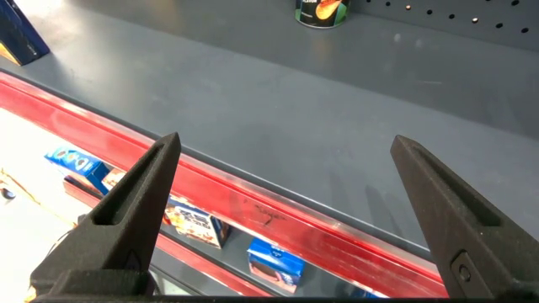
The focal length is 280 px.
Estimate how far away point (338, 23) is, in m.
0.31
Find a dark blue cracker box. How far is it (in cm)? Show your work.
Pixel: (275, 265)
Edge pixels: (247, 251), (299, 277)
Size in pixels = √((299 − 247)² + (277 − 251)²) = 58 px
True size ≈ 8.1 cm
Depth = focal length × true size / size in pixels = 280 × 8.1 / 58 = 39.1 cm
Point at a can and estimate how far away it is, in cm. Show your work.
Pixel: (321, 13)
Edge pixels: (296, 14), (346, 14)
Size in pixels = 346 − 296 = 50 px
True size ≈ 5.7 cm
Depth = focal length × true size / size in pixels = 280 × 5.7 / 50 = 31.9 cm
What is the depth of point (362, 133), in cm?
21.1
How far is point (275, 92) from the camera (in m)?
0.24
